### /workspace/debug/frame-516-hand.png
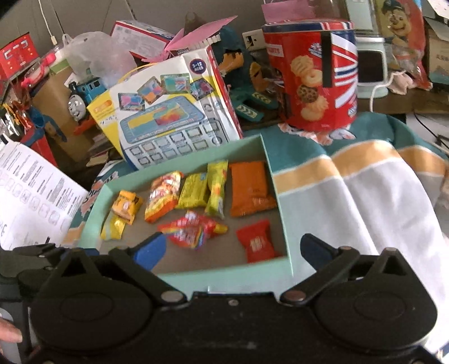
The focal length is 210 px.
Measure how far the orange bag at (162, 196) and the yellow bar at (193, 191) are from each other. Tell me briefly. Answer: Close to 58 mm.
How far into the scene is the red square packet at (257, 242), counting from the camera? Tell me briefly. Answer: Around 266 mm.
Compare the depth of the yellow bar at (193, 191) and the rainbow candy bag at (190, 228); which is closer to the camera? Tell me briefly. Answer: Pretty sure it's the rainbow candy bag.
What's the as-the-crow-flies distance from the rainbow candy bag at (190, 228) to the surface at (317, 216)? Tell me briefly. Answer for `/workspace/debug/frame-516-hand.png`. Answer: Around 188 mm.
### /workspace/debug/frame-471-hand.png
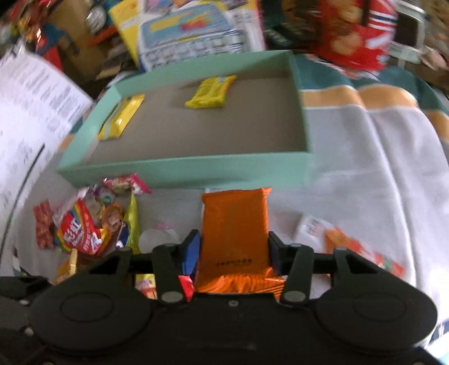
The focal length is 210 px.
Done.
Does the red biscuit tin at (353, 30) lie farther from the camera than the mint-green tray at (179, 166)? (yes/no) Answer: yes
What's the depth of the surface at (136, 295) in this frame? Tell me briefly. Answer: The surface at (136, 295) sits about 52 mm away.
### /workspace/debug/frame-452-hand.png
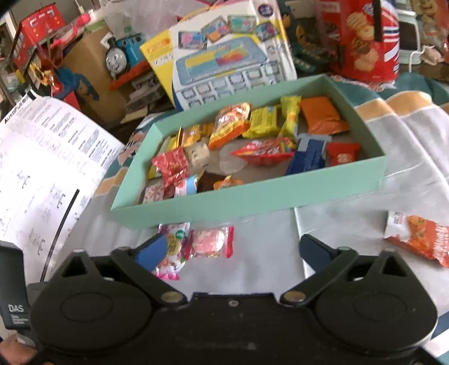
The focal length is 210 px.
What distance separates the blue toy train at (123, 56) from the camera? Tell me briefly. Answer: Estimated at 522 mm.
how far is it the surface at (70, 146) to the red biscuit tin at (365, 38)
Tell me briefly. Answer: Roughly 782 mm in a straight line.
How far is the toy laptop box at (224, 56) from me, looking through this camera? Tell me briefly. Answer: Estimated at 387 mm.
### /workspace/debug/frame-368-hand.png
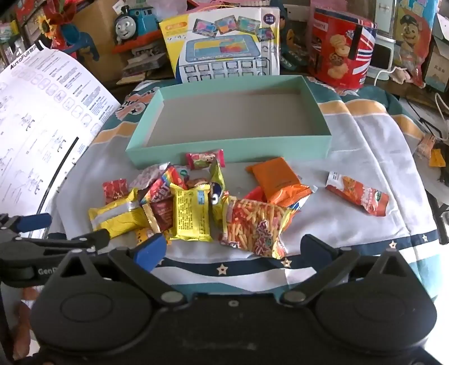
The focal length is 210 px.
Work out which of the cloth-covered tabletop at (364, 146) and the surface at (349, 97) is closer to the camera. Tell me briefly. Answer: The cloth-covered tabletop at (364, 146) is nearer the lens.
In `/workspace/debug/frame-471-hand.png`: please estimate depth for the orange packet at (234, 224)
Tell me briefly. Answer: 146 mm or so.
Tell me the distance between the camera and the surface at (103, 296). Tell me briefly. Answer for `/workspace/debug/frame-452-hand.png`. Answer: Depth: 48 mm.
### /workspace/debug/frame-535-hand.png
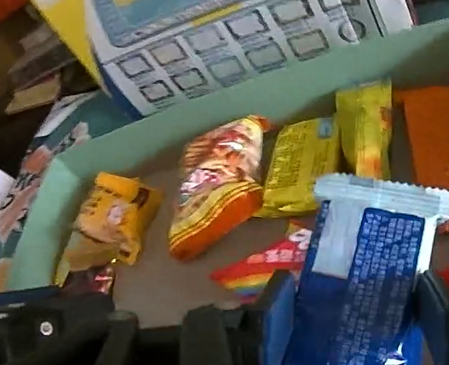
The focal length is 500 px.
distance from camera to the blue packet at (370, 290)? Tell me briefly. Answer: Roughly 140 mm from the viewpoint.
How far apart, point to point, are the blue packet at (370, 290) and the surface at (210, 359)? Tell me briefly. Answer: Around 79 mm, point to point.
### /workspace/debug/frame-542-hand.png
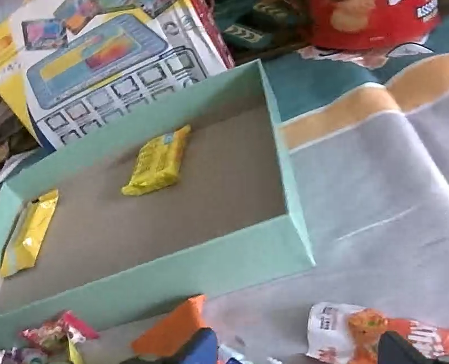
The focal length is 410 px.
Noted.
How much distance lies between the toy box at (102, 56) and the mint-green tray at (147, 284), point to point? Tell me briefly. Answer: My estimate is 332 mm.
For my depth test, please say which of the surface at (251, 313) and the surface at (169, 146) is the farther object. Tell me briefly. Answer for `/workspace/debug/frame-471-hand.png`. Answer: The surface at (169, 146) is farther.
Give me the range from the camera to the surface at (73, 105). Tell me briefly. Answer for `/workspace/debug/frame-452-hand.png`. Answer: The surface at (73, 105) sits about 641 mm away.
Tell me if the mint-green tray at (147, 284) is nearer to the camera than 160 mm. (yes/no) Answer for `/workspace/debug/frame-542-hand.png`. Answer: no
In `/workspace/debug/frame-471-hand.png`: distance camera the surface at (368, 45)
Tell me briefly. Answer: 263 mm from the camera.
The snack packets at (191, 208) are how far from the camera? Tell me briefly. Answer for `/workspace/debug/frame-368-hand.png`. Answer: I'd say 303 mm.
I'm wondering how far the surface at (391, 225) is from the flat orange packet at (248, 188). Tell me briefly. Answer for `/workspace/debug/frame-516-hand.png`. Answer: My estimate is 235 mm.
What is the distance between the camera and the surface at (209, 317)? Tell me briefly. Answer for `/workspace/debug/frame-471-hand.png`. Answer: Estimated at 48 mm.
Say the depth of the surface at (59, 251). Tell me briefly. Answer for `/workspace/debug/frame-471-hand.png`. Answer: Depth: 235 mm.
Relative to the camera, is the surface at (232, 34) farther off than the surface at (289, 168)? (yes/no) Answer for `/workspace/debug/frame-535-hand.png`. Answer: yes
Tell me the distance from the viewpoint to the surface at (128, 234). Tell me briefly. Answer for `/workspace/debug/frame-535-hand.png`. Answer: That's 379 mm.
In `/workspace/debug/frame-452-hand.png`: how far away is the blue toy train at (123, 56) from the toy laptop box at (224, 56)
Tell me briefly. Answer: It's about 399 mm.
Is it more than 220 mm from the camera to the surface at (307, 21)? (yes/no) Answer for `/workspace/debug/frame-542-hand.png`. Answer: yes
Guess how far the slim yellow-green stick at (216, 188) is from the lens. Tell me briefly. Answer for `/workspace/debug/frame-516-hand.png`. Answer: About 342 mm.
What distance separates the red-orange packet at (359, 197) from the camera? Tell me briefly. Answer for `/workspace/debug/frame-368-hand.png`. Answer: 303 mm or so.
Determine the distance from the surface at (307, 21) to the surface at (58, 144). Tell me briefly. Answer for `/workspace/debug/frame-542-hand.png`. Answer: I get 403 mm.
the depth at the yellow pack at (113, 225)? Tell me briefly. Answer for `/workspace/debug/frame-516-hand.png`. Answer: 377 mm, roughly.
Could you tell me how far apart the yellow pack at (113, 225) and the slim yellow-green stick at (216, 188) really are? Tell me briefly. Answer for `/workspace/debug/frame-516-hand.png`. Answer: It's about 238 mm.
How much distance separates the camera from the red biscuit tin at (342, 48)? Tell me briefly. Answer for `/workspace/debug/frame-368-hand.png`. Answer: Approximately 403 mm.
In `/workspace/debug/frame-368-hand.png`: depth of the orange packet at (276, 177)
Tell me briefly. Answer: 320 mm or so.
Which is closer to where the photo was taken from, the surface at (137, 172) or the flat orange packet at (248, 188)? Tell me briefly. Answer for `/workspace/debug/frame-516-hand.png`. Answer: The flat orange packet at (248, 188) is closest.
